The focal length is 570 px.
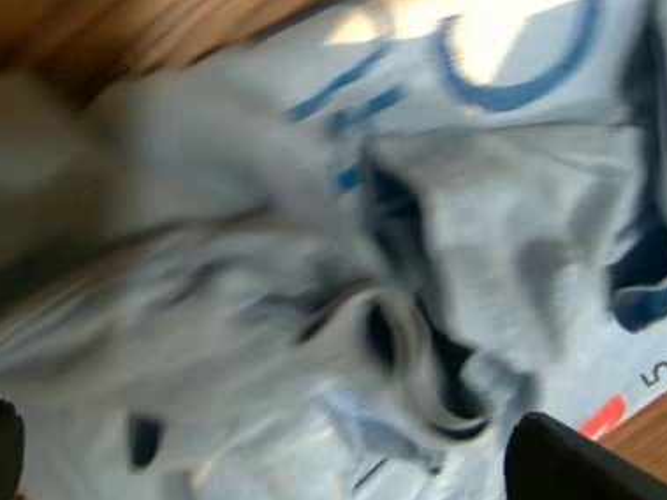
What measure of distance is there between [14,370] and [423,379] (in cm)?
8.9

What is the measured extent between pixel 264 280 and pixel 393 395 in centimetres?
4.3

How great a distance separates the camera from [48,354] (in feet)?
0.362

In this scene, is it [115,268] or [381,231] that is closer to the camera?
[115,268]

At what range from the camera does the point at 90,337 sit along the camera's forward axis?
0.110 m

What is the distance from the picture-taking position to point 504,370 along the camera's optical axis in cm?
15.0

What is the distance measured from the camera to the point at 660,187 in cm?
19.4

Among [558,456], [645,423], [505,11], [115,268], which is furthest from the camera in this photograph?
[645,423]

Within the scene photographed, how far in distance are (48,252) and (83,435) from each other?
0.093 m

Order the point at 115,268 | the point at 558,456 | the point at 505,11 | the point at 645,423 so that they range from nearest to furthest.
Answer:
1. the point at 558,456
2. the point at 115,268
3. the point at 505,11
4. the point at 645,423

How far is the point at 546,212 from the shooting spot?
0.540 feet

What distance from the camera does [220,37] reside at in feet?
0.463

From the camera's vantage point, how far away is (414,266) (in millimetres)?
157

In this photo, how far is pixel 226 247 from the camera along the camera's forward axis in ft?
0.378

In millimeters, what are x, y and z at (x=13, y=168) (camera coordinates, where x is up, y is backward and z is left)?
(18, -117, 70)

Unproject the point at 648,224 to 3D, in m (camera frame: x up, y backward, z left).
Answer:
(0.009, -0.202, -0.104)

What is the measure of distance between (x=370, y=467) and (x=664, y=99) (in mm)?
154

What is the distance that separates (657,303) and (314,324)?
6.06 inches

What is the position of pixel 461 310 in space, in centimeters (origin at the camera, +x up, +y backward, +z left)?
(-1.4, -14.0, -3.0)

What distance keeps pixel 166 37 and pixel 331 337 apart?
8.3 cm

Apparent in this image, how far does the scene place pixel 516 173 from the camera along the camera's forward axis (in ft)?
0.538

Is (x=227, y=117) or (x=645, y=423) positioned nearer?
(x=227, y=117)
